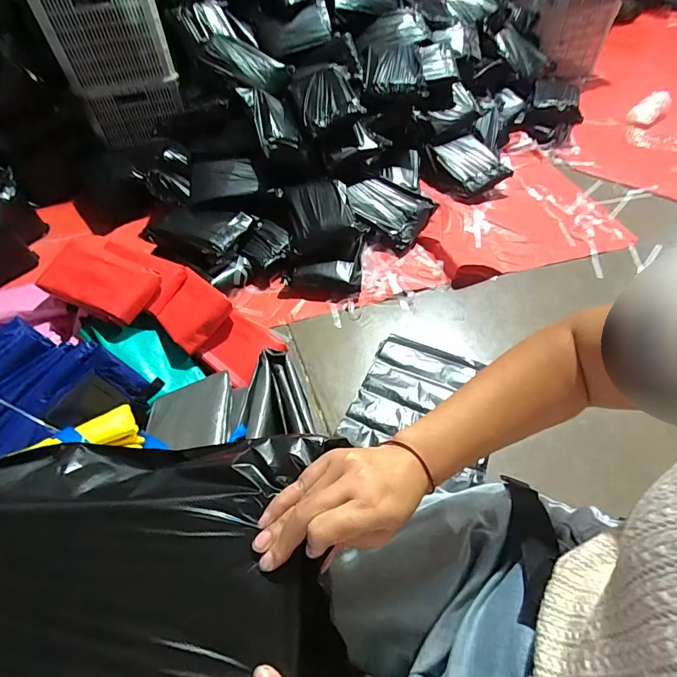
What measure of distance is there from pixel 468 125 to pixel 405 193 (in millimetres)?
447

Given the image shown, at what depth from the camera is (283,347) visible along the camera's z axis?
3.543ft

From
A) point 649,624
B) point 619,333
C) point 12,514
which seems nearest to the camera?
point 649,624

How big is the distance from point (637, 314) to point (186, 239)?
4.738ft

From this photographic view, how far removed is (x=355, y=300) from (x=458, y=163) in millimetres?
772

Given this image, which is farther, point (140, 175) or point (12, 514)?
point (140, 175)

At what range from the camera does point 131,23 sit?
1.491 m

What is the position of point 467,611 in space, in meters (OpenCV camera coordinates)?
(0.120, 0.254, 0.384)

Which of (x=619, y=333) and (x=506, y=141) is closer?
(x=619, y=333)

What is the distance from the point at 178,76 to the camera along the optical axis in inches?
65.37

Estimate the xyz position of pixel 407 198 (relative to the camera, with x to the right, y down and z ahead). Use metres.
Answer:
(0.240, -0.486, 1.434)

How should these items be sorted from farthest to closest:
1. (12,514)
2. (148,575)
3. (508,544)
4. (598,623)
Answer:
(508,544) > (12,514) > (148,575) > (598,623)

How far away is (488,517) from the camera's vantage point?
420mm

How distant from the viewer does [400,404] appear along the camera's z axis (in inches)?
39.72

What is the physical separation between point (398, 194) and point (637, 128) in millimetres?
1205

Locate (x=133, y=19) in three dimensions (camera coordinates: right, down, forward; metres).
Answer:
(-0.739, -1.153, 1.485)

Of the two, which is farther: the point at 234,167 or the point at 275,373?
the point at 234,167

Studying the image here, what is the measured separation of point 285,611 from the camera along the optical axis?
0.917ft

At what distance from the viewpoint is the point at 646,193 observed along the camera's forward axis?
1497 millimetres

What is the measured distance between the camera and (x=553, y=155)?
1.677 meters

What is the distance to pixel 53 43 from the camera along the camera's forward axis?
1470 mm

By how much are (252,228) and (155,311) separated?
44.7cm

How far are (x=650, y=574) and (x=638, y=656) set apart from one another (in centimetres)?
3.7
